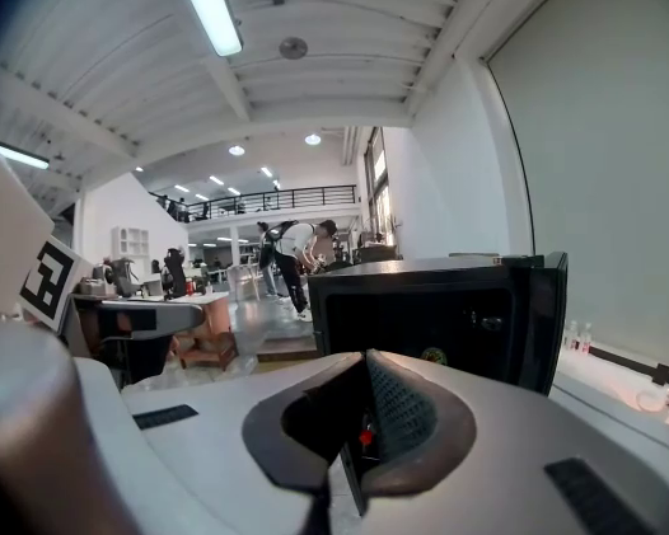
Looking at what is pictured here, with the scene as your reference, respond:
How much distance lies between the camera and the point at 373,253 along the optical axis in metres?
2.491

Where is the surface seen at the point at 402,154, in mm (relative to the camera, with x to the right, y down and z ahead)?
(1011, -1758, 2582)

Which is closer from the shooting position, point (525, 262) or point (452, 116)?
point (525, 262)

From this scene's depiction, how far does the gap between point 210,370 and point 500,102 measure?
3.875 meters

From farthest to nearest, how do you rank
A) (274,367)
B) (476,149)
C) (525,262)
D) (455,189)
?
(274,367), (455,189), (476,149), (525,262)

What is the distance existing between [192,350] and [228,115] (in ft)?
9.967

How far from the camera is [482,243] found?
48.97 inches

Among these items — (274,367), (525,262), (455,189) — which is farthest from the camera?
(274,367)

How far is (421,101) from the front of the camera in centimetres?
173.6

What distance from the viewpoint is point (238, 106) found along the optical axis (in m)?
1.733

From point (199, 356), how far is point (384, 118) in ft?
12.462

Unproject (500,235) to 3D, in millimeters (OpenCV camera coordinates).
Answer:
(1151, -216, 1045)

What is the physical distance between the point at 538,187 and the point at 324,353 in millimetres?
1606

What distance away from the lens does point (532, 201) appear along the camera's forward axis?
882 mm

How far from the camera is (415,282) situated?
12.24 inches

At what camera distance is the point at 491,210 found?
1097mm

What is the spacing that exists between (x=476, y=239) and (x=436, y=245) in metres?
0.661

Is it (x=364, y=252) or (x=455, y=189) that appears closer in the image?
(x=455, y=189)

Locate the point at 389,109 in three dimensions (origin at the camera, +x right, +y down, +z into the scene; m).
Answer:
(0.670, -2.102, 2.042)

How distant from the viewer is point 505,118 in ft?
2.875

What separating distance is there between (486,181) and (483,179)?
0.102 ft

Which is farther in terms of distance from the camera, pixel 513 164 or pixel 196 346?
pixel 196 346

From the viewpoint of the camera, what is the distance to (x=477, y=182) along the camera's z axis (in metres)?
1.191
